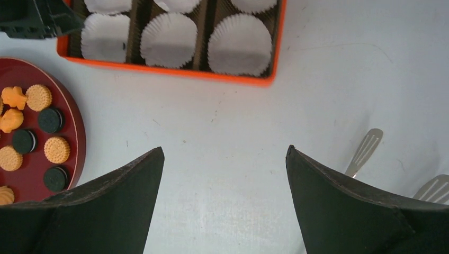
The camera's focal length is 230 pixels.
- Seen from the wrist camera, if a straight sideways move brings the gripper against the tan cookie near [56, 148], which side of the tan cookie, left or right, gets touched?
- right
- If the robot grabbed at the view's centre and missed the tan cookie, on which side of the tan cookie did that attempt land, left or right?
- right
